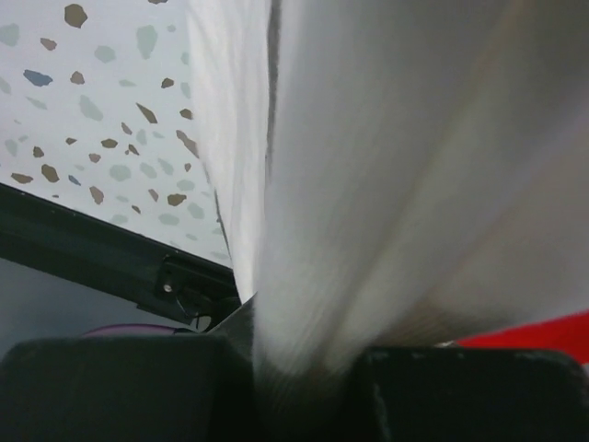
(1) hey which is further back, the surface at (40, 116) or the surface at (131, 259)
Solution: The surface at (131, 259)
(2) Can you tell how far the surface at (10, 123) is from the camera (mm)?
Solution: 282 millimeters
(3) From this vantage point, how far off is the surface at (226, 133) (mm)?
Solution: 263 millimeters
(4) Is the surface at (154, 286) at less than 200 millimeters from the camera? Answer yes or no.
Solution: No
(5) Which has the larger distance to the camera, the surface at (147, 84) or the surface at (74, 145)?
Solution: The surface at (74, 145)
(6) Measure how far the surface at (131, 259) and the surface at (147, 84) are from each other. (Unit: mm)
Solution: 194 millimeters
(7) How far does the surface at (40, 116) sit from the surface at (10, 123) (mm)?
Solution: 30 millimeters
